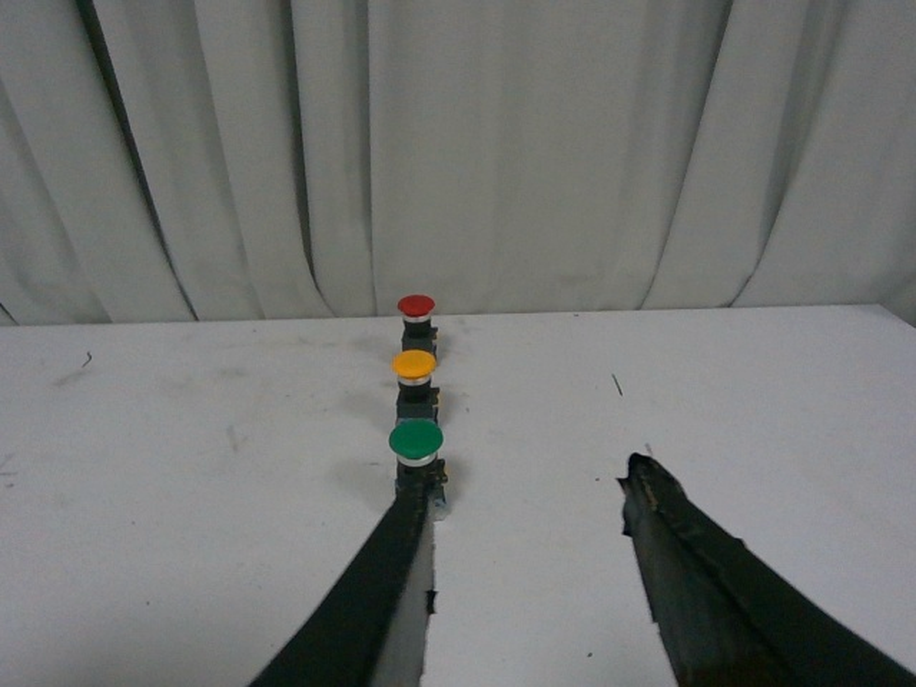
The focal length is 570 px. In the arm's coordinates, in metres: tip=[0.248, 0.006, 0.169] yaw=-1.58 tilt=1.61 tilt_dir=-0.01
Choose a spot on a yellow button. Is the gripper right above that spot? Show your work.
Yellow button: pixel (411, 364)
Going straight down, the gripper lands: below the picture
Offset right in the picture ≈ -0.054 m
Offset up in the picture ≈ 0.346 m
Picture right, in the arm's axes = (cos(yaw), sin(yaw)) = (cos(-1.58), sin(-1.58)) = (-0.009, -1.000)
Picture up, in the arm's axes = (-sin(yaw), cos(yaw)) = (1.000, -0.009)
Move = offset right × picture right + offset up × picture up = -0.054 × (-0.009, -1.000) + 0.346 × (1.000, -0.009) = (0.346, 0.051) m
Target = tip + move = (0.248, 0.006) + (0.346, 0.051) = (0.594, 0.057) m
Length of the move = √(0.346² + 0.051²) = 0.350 m
Lined up (within 0.02 m)? 0.350 ≥ 0.02, so no
